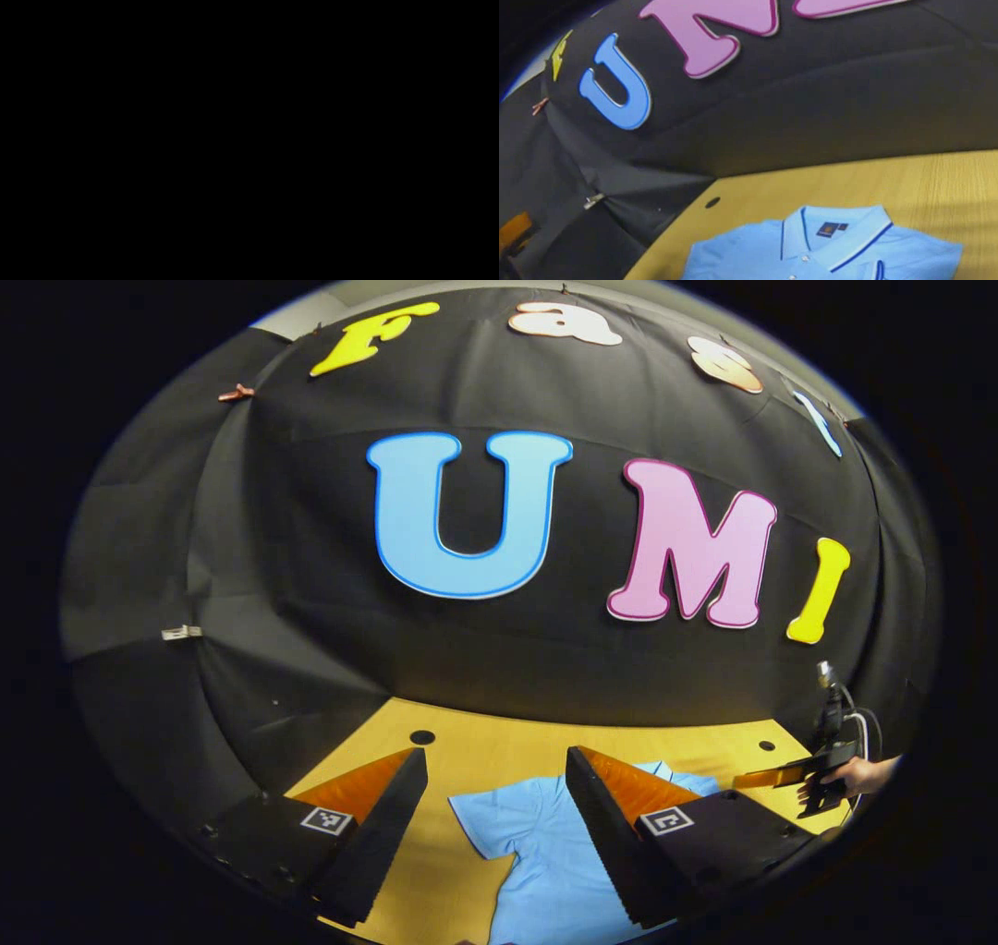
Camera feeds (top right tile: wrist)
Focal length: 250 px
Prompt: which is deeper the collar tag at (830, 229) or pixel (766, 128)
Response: pixel (766, 128)

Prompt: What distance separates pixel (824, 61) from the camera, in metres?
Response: 0.332

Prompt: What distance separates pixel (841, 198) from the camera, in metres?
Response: 0.392

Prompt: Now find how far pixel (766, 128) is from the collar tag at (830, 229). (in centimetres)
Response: 26.3

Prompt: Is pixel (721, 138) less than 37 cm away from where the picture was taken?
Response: No

